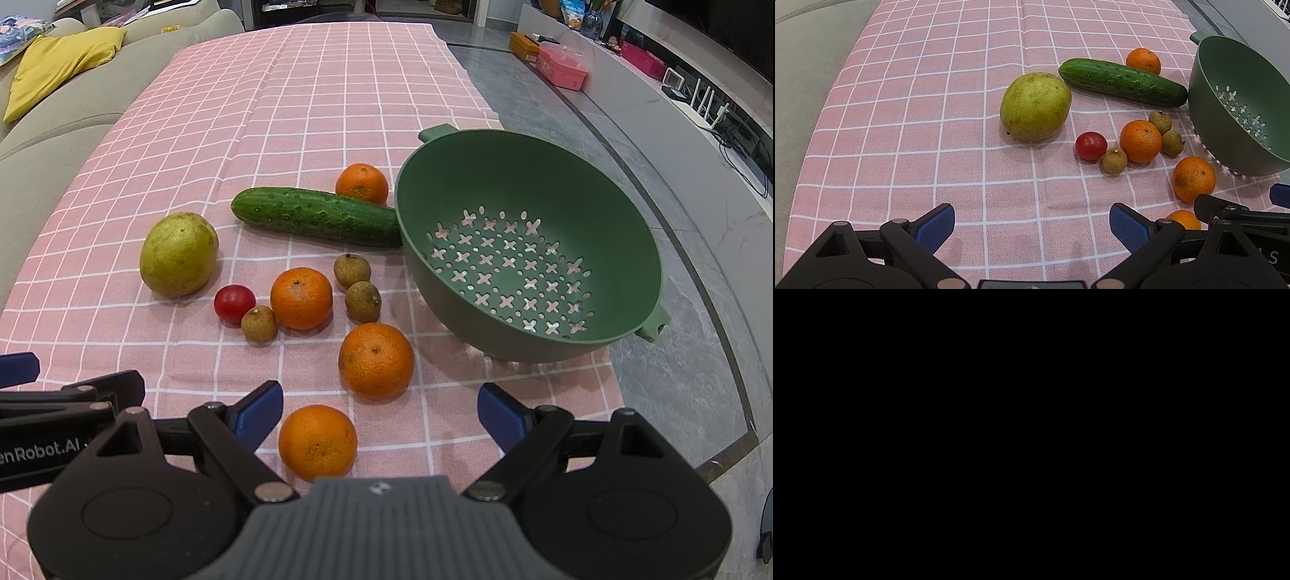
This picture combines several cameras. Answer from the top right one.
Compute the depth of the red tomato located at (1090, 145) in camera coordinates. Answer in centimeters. 25.0
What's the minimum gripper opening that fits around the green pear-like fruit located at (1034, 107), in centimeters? 6.2
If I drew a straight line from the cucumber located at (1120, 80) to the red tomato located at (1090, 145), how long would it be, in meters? 0.092
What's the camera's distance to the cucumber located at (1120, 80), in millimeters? 285
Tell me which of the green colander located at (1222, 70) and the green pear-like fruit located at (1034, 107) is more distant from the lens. green colander
